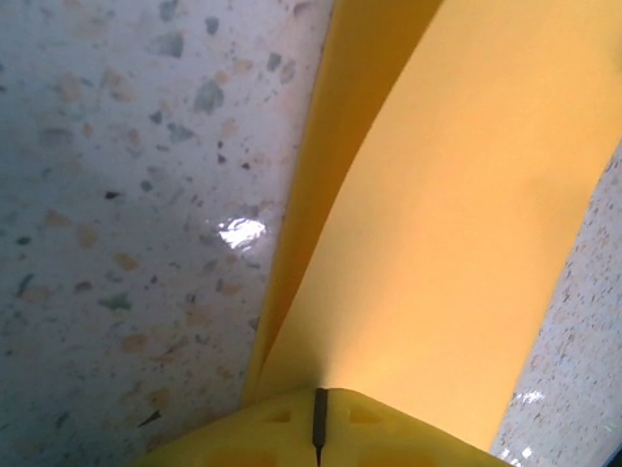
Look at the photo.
point x=581, y=146 depth: 119 millimetres
3D dist point x=593, y=379 to point x=581, y=146: 158 millimetres
point x=363, y=66 or point x=518, y=458 nearer camera: point x=363, y=66
